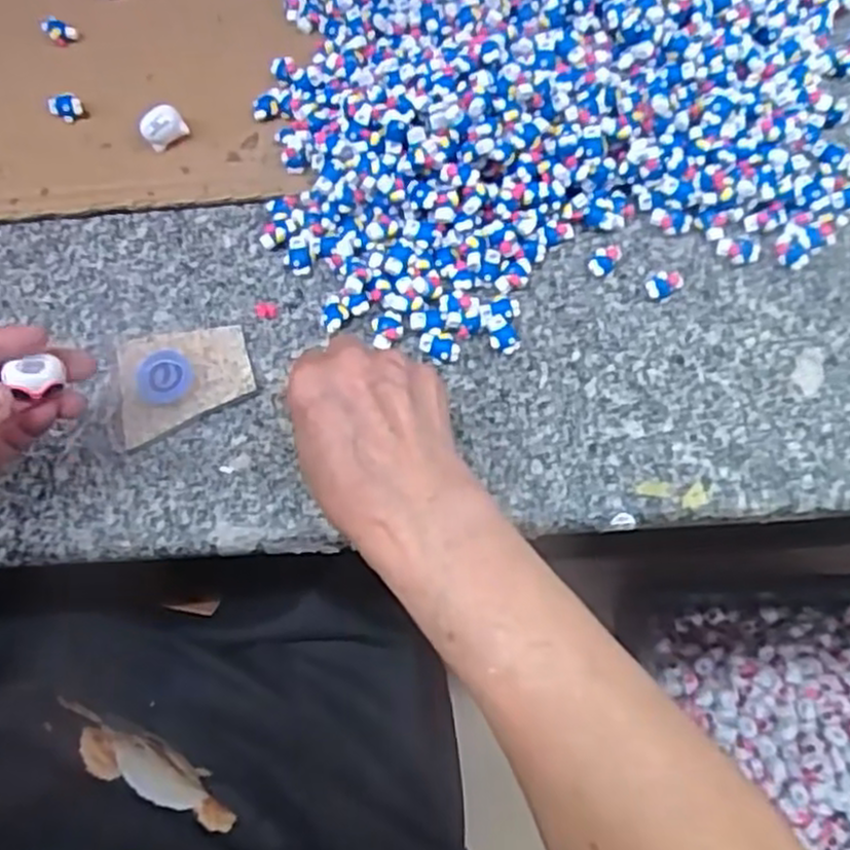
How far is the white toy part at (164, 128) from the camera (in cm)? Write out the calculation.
Opposite edges: (143, 138), (181, 115)
True span ≈ 2.8 cm
Span in the image = √((181 - 143)² + (138 - 115)²) = 44 px
Focal length ≈ 790 px
Depth = focal length × true span / span in the image = 790 × 2.8 / 44 = 50.3 cm
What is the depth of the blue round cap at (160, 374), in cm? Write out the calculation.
Opposite edges: (134, 377), (194, 377)
True span ≈ 3.3 cm
Span in the image = 194 - 134 = 60 px
Depth = focal length × true span / span in the image = 790 × 3.3 / 60 = 43.5 cm
